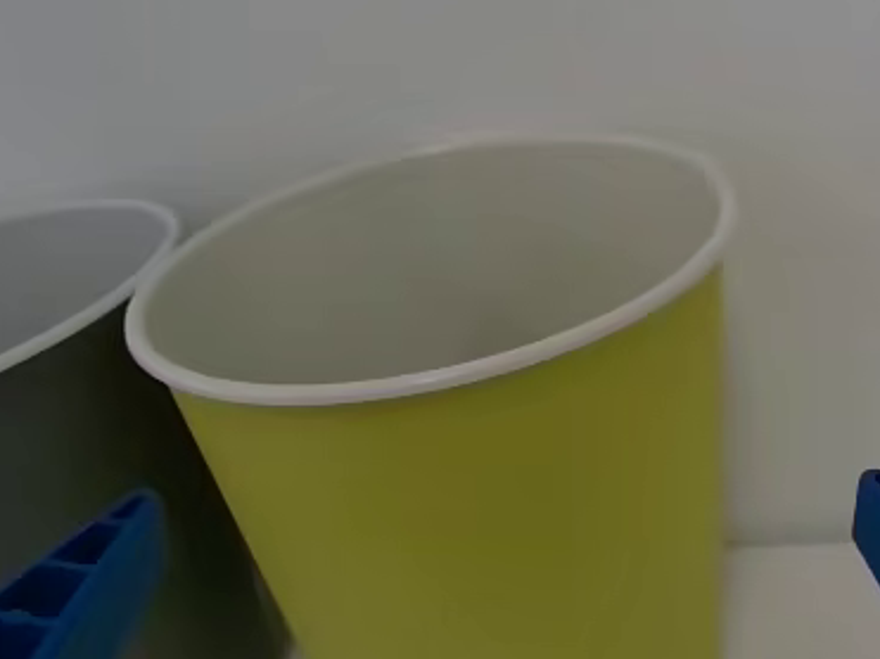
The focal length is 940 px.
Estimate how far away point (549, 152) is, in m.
0.371
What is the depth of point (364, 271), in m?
0.391
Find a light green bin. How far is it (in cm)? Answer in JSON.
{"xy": [501, 593], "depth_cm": 27.0}
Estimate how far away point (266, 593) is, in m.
0.465
